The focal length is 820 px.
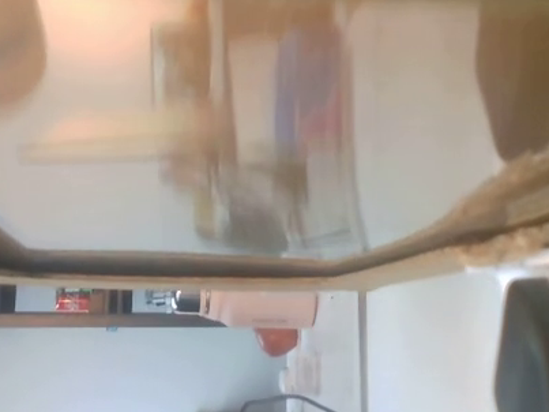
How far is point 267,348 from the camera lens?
4.601 feet

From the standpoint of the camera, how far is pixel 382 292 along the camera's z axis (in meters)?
0.862

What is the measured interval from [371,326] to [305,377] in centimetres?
40.6

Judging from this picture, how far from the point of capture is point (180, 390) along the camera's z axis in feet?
9.279

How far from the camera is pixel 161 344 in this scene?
2.825 meters

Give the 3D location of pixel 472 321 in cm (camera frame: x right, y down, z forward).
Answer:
(14.4, 8.4, 60.7)

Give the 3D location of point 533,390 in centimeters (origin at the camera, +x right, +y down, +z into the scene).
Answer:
(3.1, 2.2, 10.0)

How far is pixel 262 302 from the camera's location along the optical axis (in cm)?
122.4

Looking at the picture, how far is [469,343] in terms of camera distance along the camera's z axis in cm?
61.1

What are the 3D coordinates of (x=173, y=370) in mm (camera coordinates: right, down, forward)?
(-345, 563, 2827)

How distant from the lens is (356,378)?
954 mm

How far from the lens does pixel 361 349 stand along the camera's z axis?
36.89 inches

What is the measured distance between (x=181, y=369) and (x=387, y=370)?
82.28 inches

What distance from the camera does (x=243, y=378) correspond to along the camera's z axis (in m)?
2.851
